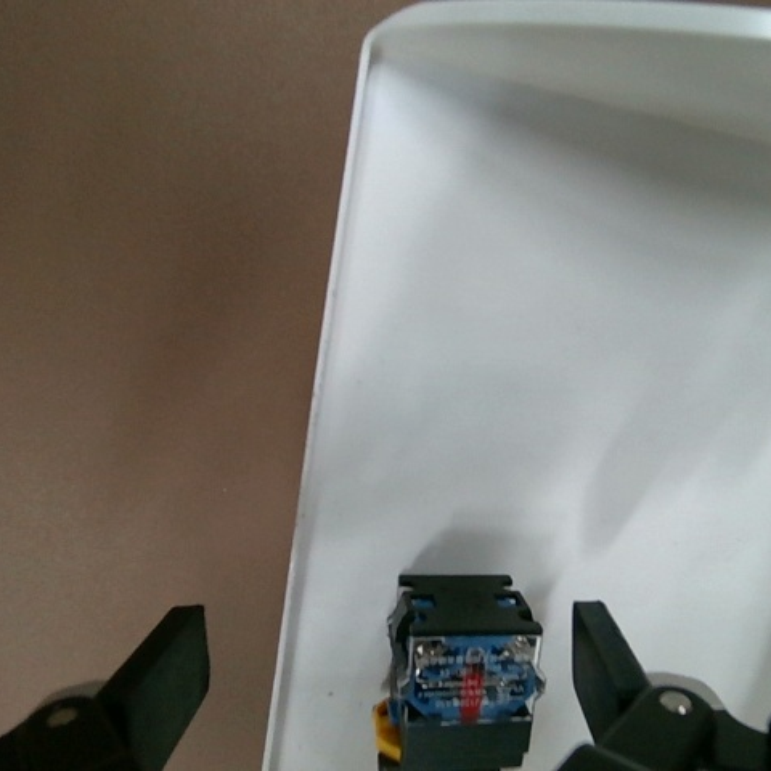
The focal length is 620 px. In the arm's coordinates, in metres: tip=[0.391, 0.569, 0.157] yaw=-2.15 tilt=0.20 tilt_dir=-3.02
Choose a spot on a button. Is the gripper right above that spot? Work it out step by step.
Button: at (465, 677)
Spot straight below the gripper: (390, 614)
Error right in the picture ≈ 0.016 m
Error up in the picture ≈ -0.006 m
Picture right, in the arm's axes = (cos(yaw), sin(yaw)) = (cos(-2.15), sin(-2.15)) = (-0.547, -0.837)
Picture up, in the arm's axes = (-sin(yaw), cos(yaw)) = (0.837, -0.547)
Move = error right × picture right + error up × picture up = 0.016 × (-0.547, -0.837) + (-0.006) × (0.837, -0.547) = (-0.014, -0.010) m
New position = tip + move = (0.391, 0.569) + (-0.014, -0.010) = (0.377, 0.559) m
Distance to move = √((-0.014)² + (-0.010)²) = 0.017 m
Lined up (within 0.02 m)? 0.017 < 0.02, so yes
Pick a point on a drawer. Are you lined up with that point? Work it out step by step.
Drawer: at (604, 322)
Spot straight below the gripper: (390, 614)
Error right in the picture ≈ 0.059 m
Error up in the picture ≈ 0.074 m
Picture right, in the arm's axes = (cos(yaw), sin(yaw)) = (cos(-2.15), sin(-2.15)) = (-0.547, -0.837)
Picture up, in the arm's axes = (-sin(yaw), cos(yaw)) = (0.837, -0.547)
Move = error right × picture right + error up × picture up = 0.059 × (-0.547, -0.837) + 0.074 × (0.837, -0.547) = (0.030, -0.090) m
New position = tip + move = (0.391, 0.569) + (0.030, -0.090) = (0.421, 0.479) m
Distance to move = √(0.030² + (-0.090)²) = 0.095 m
Lined up (within 0.02 m)? 0.095 ≥ 0.02, so no
